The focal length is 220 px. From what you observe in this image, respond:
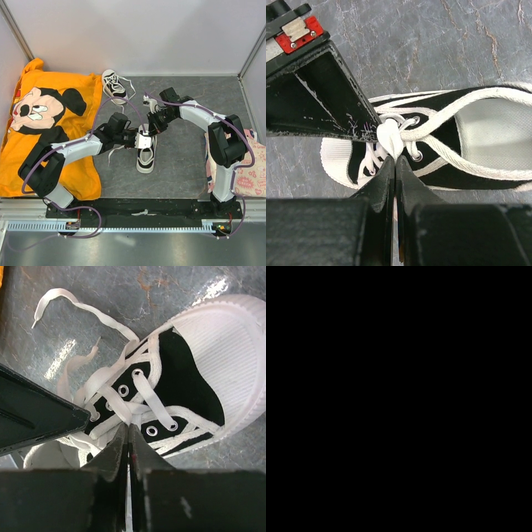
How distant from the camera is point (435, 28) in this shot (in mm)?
224

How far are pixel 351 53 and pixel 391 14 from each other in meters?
0.066

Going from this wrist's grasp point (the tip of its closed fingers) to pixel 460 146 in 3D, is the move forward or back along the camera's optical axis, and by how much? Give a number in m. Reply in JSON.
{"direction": "forward", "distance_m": 0.025}

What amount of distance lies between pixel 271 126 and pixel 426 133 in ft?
0.302

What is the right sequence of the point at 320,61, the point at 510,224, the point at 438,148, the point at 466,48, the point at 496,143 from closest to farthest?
the point at 510,224 < the point at 320,61 < the point at 438,148 < the point at 496,143 < the point at 466,48

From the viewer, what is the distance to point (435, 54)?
223 millimetres

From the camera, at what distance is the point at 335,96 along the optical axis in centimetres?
13.4

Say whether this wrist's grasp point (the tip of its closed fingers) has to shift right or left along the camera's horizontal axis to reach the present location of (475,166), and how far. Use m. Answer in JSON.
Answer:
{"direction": "right", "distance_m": 0.047}

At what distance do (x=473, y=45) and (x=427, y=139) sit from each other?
122 mm

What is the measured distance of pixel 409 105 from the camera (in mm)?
176

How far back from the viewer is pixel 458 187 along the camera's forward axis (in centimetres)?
15.1

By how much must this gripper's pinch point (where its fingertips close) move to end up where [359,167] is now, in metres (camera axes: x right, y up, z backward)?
(-0.036, -0.013, -0.056)

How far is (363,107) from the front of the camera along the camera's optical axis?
14.5 cm

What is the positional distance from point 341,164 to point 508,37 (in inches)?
7.82

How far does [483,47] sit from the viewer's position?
7.99 inches

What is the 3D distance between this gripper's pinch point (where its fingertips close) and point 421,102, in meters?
0.050

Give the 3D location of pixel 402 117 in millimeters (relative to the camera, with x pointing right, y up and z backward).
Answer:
(3, 12, -164)

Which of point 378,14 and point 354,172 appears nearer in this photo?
point 354,172

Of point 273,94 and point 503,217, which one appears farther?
point 273,94

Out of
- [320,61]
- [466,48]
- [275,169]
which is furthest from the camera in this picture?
[275,169]

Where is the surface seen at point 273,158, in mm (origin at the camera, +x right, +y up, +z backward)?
(-191, -39, -330)

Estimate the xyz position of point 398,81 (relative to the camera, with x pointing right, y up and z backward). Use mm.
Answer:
(0, 57, -241)

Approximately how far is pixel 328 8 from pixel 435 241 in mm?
334

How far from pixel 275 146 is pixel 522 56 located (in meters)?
0.341

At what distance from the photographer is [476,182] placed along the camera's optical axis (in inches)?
5.56

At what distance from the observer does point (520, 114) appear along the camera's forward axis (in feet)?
0.510

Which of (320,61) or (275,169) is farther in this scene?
(275,169)
